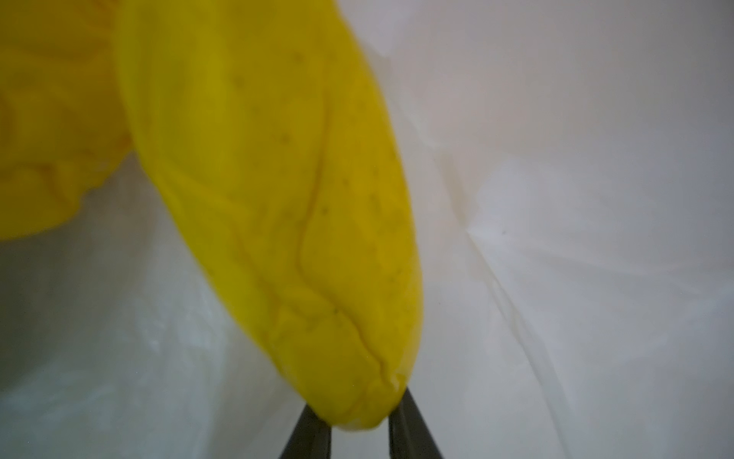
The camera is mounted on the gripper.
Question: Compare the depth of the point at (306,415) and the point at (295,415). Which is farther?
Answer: Comparing the point at (295,415) and the point at (306,415), the more distant object is the point at (295,415).

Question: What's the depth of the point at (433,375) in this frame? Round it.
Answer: The point at (433,375) has a depth from the camera of 17 cm.

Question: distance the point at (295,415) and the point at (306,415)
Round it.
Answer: The segment joining the point at (295,415) and the point at (306,415) has a length of 5 cm.

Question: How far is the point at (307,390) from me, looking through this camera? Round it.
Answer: In camera coordinates, the point at (307,390) has a depth of 9 cm.

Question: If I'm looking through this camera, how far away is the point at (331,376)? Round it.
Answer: From where the picture was taken, the point at (331,376) is about 9 cm away.

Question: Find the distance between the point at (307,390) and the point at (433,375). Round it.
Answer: As the crow flies, the point at (307,390) to the point at (433,375) is 11 cm.

